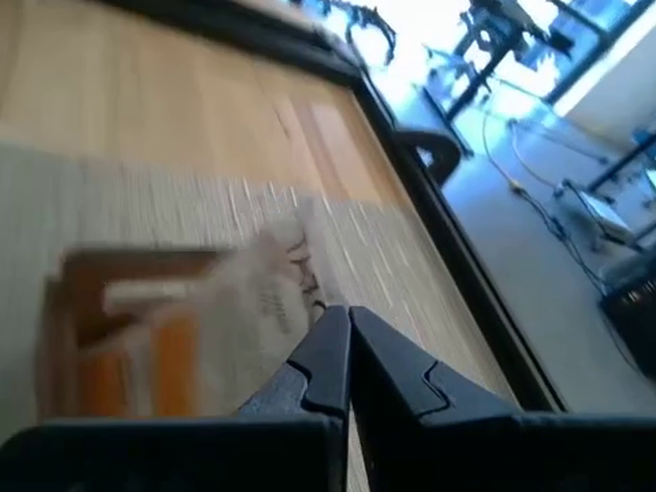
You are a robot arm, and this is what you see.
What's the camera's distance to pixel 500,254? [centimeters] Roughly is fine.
About 232 centimeters
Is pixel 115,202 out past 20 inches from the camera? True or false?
False
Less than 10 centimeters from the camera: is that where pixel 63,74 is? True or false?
False
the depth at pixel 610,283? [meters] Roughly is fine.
About 2.69 meters
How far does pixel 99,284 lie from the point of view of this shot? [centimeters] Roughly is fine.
About 15 centimeters
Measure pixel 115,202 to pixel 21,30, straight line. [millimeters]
About 157 millimeters
